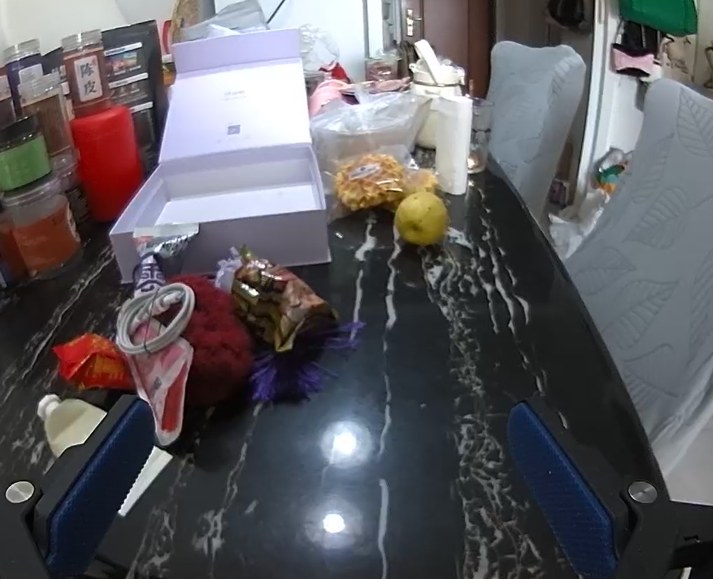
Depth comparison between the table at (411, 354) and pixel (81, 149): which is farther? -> Pixel (81, 149).
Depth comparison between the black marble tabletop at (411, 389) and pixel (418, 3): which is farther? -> Pixel (418, 3).
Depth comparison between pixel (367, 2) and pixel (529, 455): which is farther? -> Pixel (367, 2).
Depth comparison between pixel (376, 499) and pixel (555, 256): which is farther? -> Pixel (555, 256).
